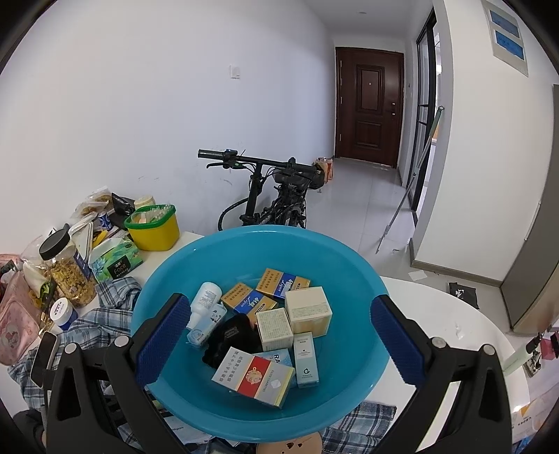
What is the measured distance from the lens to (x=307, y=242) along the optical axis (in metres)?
0.37

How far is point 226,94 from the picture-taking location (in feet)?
3.29

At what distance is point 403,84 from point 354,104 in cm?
99.5

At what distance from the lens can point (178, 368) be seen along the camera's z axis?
0.718ft

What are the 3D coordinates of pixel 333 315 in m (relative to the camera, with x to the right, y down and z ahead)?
(0.088, 0.131, 0.316)

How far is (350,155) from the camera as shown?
144.14 inches

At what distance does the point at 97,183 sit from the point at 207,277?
58.5 cm

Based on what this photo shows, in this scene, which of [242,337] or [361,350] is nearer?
[361,350]

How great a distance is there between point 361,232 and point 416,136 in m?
1.70

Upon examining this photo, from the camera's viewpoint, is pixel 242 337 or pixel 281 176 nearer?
pixel 242 337

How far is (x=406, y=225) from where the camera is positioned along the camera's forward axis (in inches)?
75.17

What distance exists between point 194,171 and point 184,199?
152mm

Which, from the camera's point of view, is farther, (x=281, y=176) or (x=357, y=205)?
(x=357, y=205)

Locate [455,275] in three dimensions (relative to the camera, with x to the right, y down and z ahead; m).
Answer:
(1.401, 0.330, 1.244)

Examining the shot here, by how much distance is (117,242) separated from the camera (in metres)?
0.42

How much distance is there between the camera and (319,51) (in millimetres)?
2036

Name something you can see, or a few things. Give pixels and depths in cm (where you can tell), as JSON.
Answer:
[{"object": "bicycle", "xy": [284, 200], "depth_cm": 134.3}, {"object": "tissue box", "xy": [116, 262], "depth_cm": 38.9}, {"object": "yellow tub", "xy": [154, 226], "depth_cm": 44.4}, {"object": "white bottle", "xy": [206, 300], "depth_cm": 32.2}, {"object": "jar", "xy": [67, 271]}]

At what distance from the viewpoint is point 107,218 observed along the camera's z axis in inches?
19.56
